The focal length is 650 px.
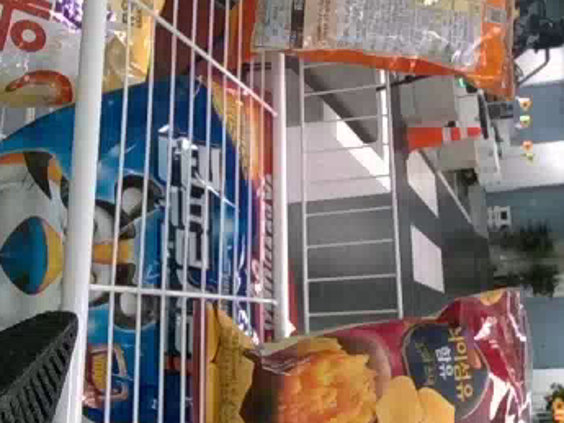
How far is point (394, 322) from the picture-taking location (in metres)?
0.464

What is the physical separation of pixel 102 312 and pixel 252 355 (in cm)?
14.2

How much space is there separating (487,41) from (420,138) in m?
5.348

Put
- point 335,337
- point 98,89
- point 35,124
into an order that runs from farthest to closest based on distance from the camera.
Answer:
1. point 35,124
2. point 335,337
3. point 98,89

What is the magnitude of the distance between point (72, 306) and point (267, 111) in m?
0.295

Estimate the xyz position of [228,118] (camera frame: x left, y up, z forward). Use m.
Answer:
(0.043, 0.077, 0.526)

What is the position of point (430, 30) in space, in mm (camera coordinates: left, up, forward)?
(-114, 140, 479)

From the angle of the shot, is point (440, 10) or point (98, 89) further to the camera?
point (440, 10)

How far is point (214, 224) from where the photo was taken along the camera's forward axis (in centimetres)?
51.3

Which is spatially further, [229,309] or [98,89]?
[229,309]

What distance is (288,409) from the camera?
39.7 centimetres

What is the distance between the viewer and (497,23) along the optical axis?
49.2 centimetres

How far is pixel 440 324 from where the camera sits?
1.481 feet

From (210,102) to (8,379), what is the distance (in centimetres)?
39.6

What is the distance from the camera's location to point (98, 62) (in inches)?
12.88

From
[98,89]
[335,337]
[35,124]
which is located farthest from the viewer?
[35,124]

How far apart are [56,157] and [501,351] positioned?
0.360m

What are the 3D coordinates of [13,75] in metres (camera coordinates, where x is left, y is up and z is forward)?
(0.221, 0.113, 0.540)

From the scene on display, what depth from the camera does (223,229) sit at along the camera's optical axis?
511 mm

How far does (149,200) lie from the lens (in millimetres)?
506

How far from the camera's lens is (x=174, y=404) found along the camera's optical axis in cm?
47.5

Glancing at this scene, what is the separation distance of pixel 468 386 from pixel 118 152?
1.002ft
